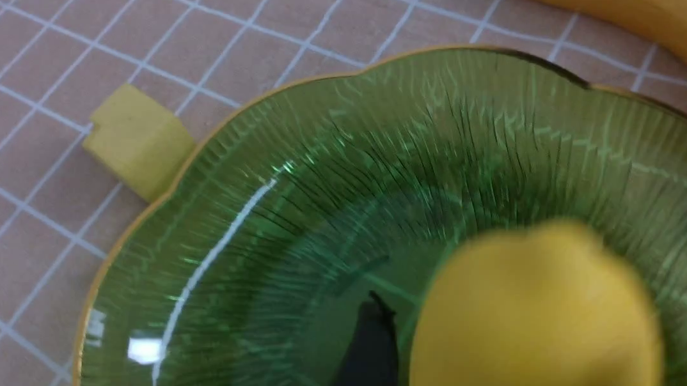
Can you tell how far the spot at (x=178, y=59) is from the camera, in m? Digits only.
0.359
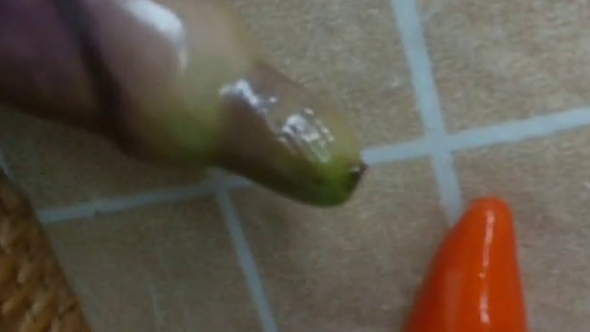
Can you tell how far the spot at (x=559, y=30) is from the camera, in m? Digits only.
0.132
